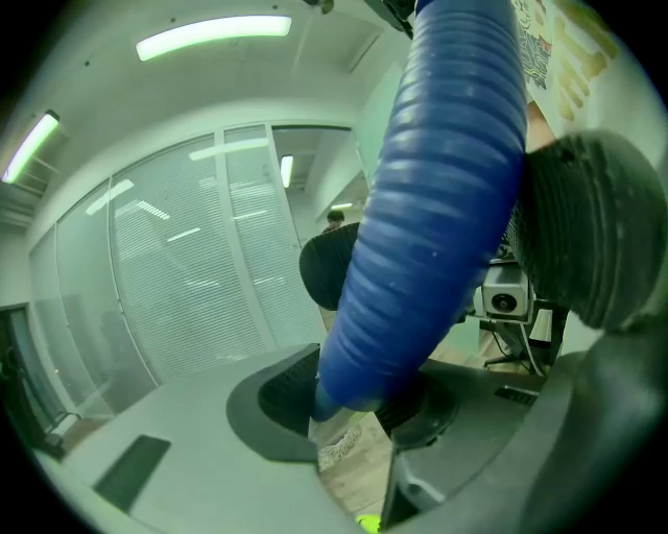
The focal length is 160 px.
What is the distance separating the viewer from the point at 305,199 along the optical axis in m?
4.888

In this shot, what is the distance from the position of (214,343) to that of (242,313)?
0.370 m

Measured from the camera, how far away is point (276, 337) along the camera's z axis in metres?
1.206

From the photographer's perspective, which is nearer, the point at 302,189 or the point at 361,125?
the point at 361,125

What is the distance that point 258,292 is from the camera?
116.2 centimetres

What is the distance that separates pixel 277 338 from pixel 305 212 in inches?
173.81

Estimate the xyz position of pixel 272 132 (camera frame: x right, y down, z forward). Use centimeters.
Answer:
(-64.2, -130.4, 120.6)

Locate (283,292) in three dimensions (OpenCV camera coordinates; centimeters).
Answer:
(-45.1, 21.8, 123.8)

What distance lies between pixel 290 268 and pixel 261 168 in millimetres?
913

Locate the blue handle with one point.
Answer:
[438,198]

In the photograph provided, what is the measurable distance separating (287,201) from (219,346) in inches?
52.71

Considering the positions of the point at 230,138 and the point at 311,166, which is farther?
the point at 311,166

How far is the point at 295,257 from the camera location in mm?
1278

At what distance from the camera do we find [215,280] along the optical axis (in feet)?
3.394

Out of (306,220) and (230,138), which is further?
(306,220)

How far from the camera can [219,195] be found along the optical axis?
103.5cm

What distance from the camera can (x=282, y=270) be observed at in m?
1.238

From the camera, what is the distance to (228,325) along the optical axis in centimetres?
106.1
